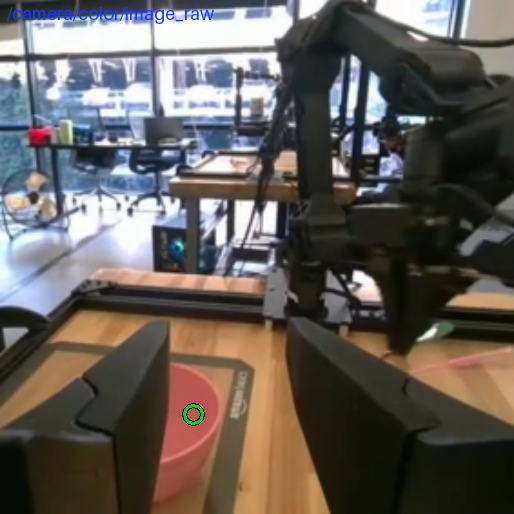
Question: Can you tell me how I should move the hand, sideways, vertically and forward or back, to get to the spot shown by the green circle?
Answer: The gripper-frame move from the fingertips to the spot shown by the green circle is 7 mm left, 229 mm down and 263 mm forward.

